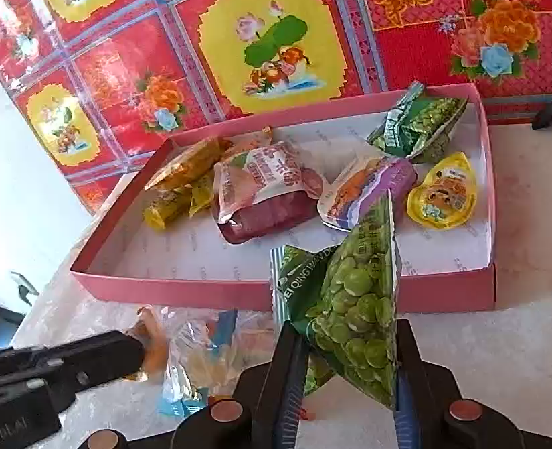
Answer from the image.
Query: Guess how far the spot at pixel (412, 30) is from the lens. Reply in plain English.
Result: It's 24.5 centimeters away.
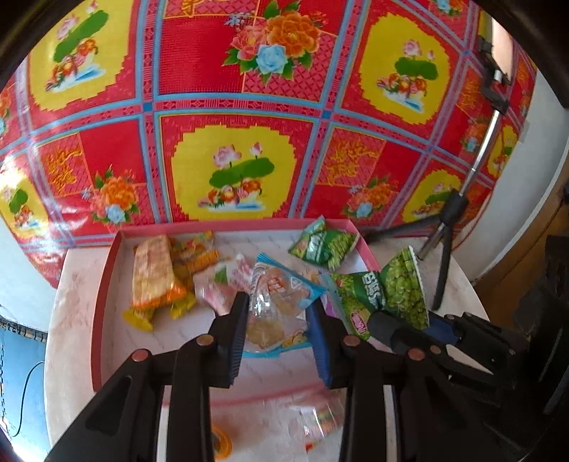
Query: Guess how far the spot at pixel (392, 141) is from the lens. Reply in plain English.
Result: It's 18.8 centimeters away.
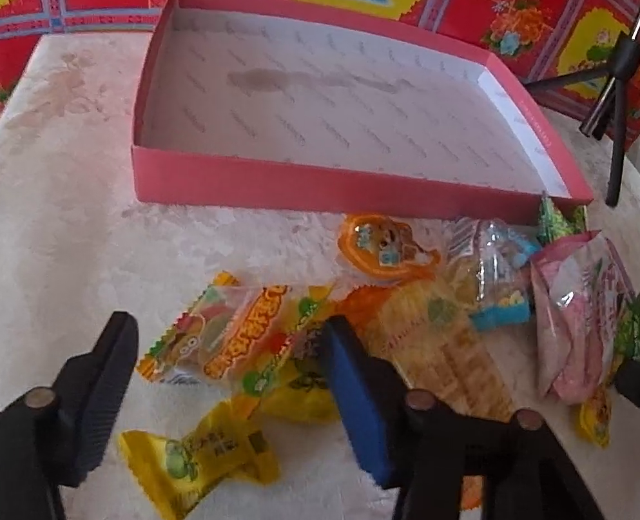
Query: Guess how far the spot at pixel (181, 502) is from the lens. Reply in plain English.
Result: It's 9.3 centimeters away.
